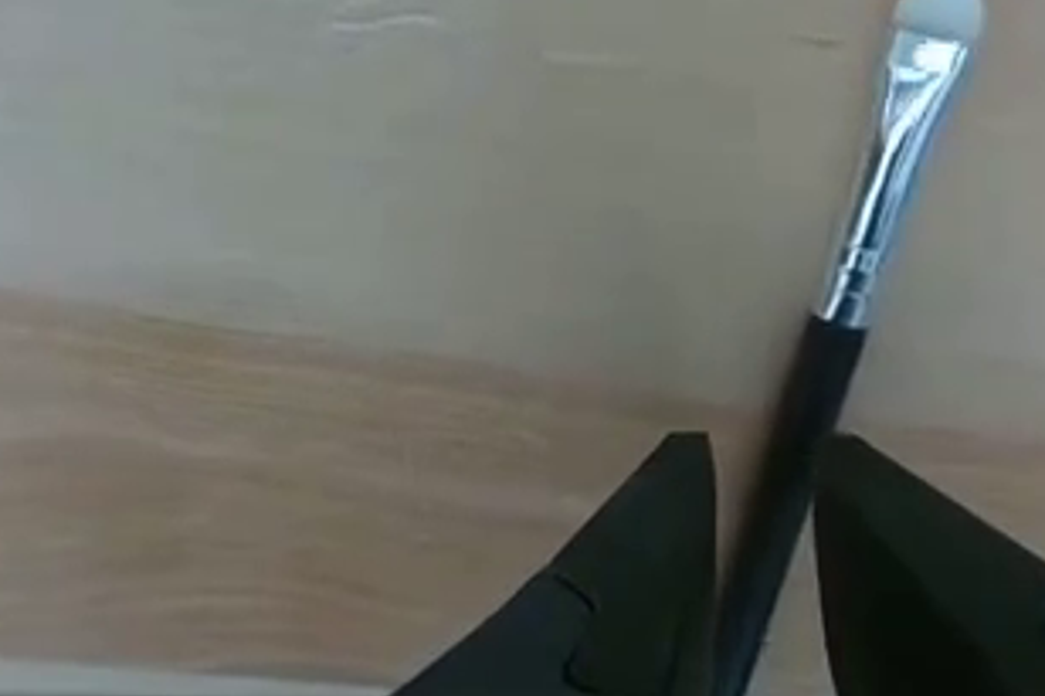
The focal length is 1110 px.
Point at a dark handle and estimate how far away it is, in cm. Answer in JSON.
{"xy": [826, 361], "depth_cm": 11.8}
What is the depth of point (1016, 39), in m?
0.114
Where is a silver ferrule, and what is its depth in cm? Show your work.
Location: (921, 69)
Edge pixels: (827, 317), (933, 38)
Apparent span = √((933 - 827)² + (317 - 38)²) = 298 px
True span ≈ 3.1 cm
Distance = focal length · true span / apparent span = 1110 · 3.1 / 298 = 11.5 cm
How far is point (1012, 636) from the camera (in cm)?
6.6
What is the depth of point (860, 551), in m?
0.086
